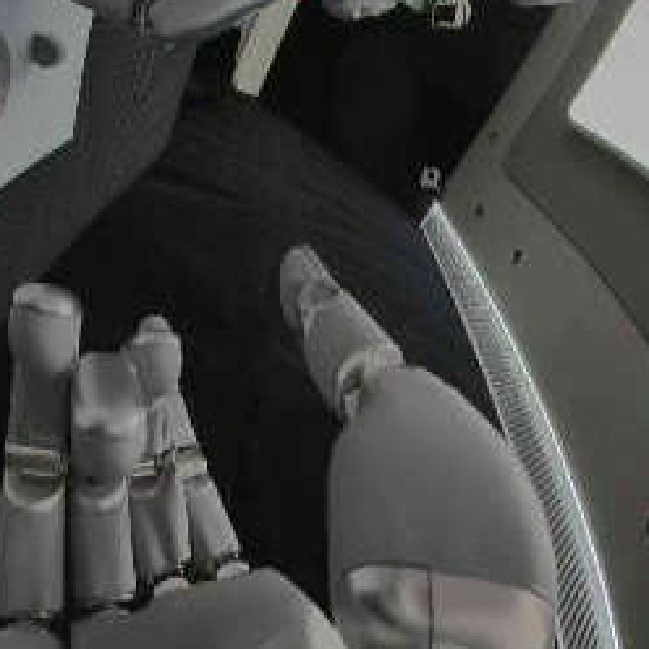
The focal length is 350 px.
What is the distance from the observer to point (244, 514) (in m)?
0.659

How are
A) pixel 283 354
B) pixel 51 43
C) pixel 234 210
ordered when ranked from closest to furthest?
pixel 51 43
pixel 283 354
pixel 234 210

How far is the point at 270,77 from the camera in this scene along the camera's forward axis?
6.918ft

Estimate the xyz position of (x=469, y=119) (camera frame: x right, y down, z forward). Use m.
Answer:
(1.009, -1.104, 2.210)

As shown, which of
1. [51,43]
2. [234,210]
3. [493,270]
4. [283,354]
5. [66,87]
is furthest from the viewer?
[493,270]

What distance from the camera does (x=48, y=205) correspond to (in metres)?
0.283

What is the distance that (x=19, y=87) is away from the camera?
0.170 meters

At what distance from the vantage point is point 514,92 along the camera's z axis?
1972 mm

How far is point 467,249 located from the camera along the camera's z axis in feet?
6.863

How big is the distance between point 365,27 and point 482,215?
112.9 cm

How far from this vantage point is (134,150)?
48.4 centimetres

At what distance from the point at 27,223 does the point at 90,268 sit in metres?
0.598

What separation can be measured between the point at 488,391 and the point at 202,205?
1.415 m

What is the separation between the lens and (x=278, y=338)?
1.000 meters

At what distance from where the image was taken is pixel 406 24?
6.322ft

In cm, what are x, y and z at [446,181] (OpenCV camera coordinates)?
(89.6, -82.5, 247.7)

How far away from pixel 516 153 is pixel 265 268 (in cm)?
158.9

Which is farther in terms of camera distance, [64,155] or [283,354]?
[283,354]

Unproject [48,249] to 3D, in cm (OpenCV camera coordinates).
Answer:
(-30.4, -7.7, 31.5)

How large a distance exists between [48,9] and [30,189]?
13.6 cm

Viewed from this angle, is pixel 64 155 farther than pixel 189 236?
No

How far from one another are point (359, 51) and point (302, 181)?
2.998ft

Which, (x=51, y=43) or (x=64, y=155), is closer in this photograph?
(x=51, y=43)
